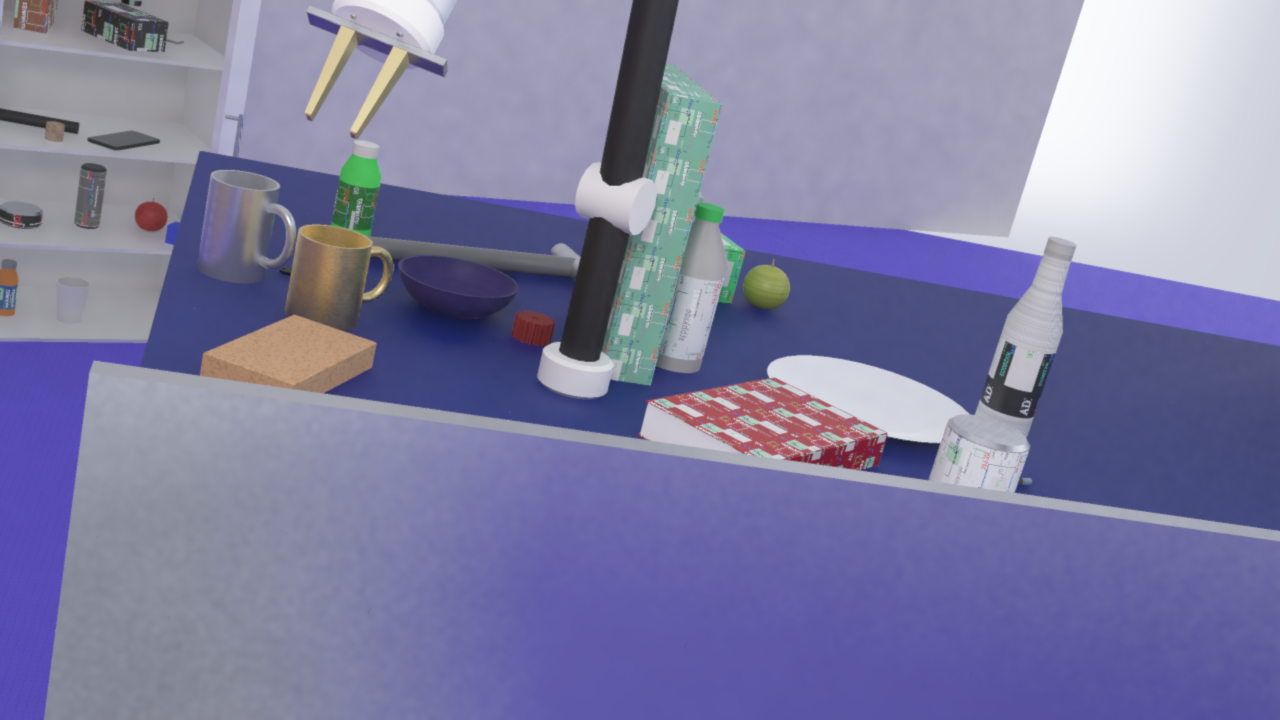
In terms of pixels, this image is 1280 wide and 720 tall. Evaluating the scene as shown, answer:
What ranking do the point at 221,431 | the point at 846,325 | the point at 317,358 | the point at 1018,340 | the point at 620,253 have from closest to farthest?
the point at 221,431 → the point at 317,358 → the point at 620,253 → the point at 1018,340 → the point at 846,325

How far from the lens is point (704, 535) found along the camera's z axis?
3.422 feet

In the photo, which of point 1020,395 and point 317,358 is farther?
point 1020,395

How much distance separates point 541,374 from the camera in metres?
1.52

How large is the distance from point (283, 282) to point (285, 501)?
2.286 ft

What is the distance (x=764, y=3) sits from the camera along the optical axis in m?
5.65

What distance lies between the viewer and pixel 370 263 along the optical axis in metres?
1.77

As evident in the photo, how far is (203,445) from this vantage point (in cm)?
95.1

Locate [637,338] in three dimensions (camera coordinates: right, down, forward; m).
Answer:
(-0.003, -0.022, 1.576)

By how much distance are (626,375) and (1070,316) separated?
1.02 metres

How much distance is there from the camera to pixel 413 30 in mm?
1033

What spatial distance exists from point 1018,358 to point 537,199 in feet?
12.86

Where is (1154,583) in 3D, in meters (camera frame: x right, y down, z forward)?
(0.376, 0.163, 1.132)

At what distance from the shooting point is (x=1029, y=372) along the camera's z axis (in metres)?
1.64

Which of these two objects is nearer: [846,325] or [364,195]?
[364,195]

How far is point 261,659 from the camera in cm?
101.1

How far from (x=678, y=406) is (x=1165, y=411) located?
0.82 meters
